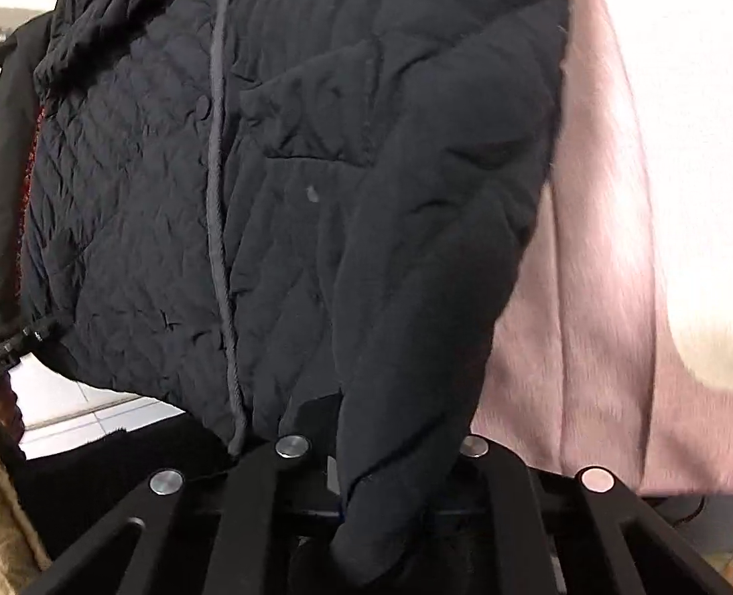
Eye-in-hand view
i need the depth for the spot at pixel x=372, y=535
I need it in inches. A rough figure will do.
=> 3 in
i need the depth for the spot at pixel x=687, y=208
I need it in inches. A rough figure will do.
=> 4 in
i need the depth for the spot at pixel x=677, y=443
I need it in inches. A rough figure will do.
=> 4 in
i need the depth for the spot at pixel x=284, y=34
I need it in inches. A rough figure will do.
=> 7 in
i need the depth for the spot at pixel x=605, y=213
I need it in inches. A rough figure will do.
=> 4 in
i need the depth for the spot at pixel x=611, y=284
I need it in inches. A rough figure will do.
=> 4 in
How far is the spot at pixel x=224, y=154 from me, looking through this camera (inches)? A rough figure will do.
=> 8 in
